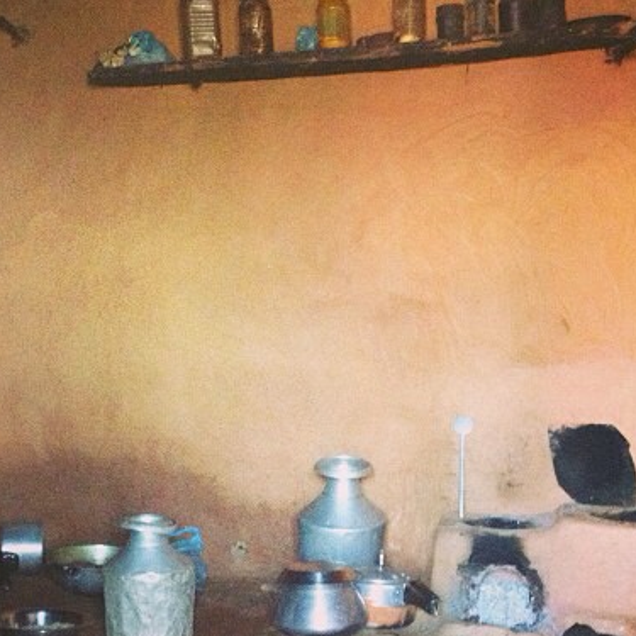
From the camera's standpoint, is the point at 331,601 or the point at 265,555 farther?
the point at 265,555

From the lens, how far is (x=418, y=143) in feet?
19.2

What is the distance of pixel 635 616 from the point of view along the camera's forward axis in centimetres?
512

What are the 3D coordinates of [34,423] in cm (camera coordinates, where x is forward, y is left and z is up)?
(631, 175, -65)

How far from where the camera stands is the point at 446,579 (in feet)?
17.3

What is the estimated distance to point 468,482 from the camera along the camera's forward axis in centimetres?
581

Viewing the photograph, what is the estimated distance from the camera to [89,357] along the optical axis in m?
6.27

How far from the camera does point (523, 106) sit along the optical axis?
226 inches

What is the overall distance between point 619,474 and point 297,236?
7.28ft

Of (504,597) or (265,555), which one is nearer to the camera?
(504,597)

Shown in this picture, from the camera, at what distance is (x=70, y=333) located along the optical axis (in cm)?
629

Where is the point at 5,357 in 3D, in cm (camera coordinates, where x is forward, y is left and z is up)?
(634, 193, -24)

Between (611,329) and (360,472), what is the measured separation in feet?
5.09

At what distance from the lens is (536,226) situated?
18.8 ft

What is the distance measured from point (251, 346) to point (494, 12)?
2265 millimetres

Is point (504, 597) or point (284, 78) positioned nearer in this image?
point (504, 597)

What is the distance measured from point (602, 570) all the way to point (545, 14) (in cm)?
284

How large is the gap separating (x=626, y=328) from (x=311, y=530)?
201 cm

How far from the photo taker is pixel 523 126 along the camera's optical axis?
18.8 feet

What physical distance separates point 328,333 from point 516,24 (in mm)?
1936

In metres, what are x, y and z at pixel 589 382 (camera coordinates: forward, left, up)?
(5.69, -1.47, -0.35)
